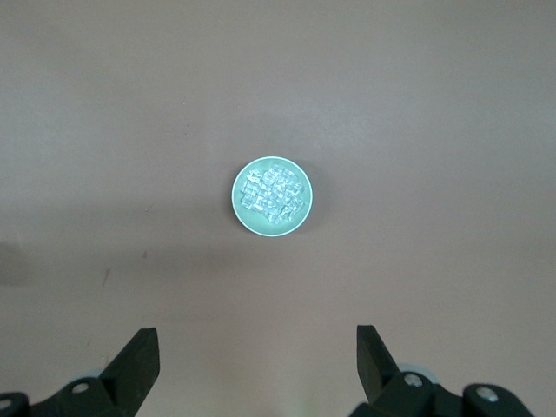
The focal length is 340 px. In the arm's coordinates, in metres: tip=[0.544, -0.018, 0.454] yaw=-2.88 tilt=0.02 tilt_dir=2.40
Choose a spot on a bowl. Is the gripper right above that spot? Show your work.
Bowl: at (241, 213)
Spot straight below the gripper: (268, 211)
Offset right in the image ≈ -0.048 m
Offset up in the image ≈ 0.000 m
Image right, in the arm's axes = (cos(yaw), sin(yaw)) = (cos(-2.88), sin(-2.88)) = (-0.966, -0.259)
Image up, in the arm's axes = (-sin(yaw), cos(yaw)) = (0.259, -0.966)
Move = offset right * image right + offset up * image up = -0.048 * (-0.966, -0.259) + 0.000 * (0.259, -0.966) = (0.046, 0.012) m
Goal = tip + move = (0.544, -0.018) + (0.046, 0.012) = (0.590, -0.006) m
Distance to move = sqrt(0.046^2 + 0.012^2) = 0.048 m
Lined up (within 0.02 m)? 0.048 >= 0.02, so no
